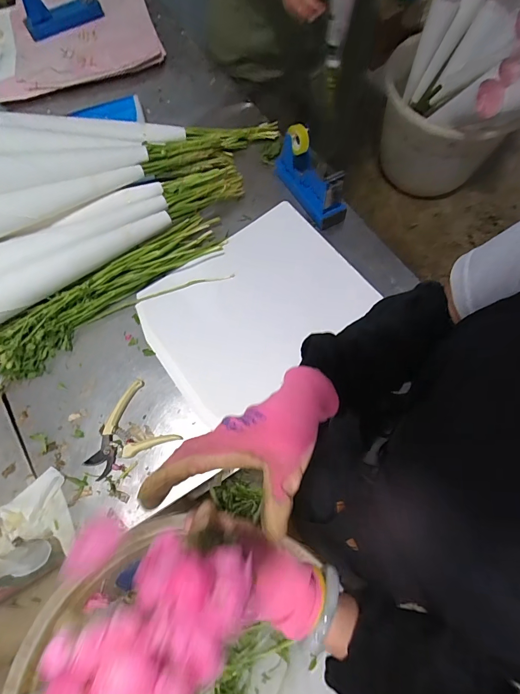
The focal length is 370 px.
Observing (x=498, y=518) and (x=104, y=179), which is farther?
(x=104, y=179)

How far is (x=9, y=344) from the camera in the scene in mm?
672

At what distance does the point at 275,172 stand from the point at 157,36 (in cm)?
66.5

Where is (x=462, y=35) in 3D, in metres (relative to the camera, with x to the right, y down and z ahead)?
(0.846, -1.304, 1.542)

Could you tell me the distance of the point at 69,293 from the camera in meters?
0.710

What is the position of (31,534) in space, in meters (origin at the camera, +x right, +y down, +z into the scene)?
(-0.384, 0.315, 0.617)

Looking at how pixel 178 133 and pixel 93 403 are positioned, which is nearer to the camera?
pixel 93 403

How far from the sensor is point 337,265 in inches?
29.56

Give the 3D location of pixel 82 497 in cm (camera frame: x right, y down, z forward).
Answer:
(-29.6, 25.2, 61.7)

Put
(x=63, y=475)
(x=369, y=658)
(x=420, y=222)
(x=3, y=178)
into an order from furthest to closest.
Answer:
(x=420, y=222) → (x=3, y=178) → (x=63, y=475) → (x=369, y=658)

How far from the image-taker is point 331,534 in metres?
0.506

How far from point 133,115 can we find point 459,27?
4.772ft

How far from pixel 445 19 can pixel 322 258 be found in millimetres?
1459

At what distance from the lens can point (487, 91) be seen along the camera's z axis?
1208 millimetres

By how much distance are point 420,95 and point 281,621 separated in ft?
6.665

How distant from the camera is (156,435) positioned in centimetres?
64.6

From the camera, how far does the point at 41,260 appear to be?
28.59 inches

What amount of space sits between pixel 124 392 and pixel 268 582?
47.5 centimetres

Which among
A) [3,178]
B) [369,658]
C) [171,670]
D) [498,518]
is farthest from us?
[3,178]

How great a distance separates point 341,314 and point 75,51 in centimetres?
108.8

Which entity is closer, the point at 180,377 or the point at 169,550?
the point at 169,550

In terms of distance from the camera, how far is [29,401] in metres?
0.693

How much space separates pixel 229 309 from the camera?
763 mm
